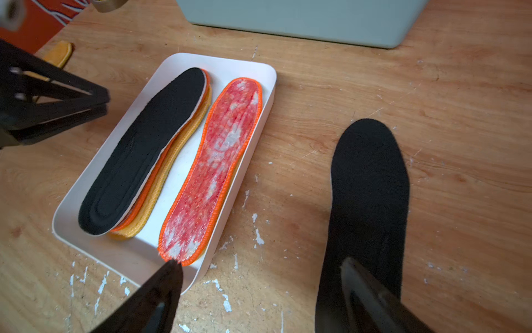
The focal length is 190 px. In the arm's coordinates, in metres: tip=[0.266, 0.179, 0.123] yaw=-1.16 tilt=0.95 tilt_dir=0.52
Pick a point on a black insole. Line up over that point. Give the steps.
Black insole: pixel (113, 191)
Spot straight below the gripper: (275, 268)
Gap right in the image ≈ -0.192 m
Gap up in the image ≈ 0.074 m
Image right, in the arm's axes = (cos(yaw), sin(yaw)) = (cos(-1.16), sin(-1.16)) = (0.399, -0.917)
Image up, in the arm's axes = (-sin(yaw), cos(yaw)) = (0.917, 0.399)
Move = gap right × image right + gap up × image up = -0.192 × (0.399, -0.917) + 0.074 × (0.917, 0.399) = (-0.009, 0.206) m
Target = tip + move = (0.266, 0.179) + (-0.009, 0.206) = (0.257, 0.385) m
Length of the move = √((-0.009)² + 0.206²) = 0.206 m
Lined up already (within 0.02 m)? 0.206 ≥ 0.02, so no
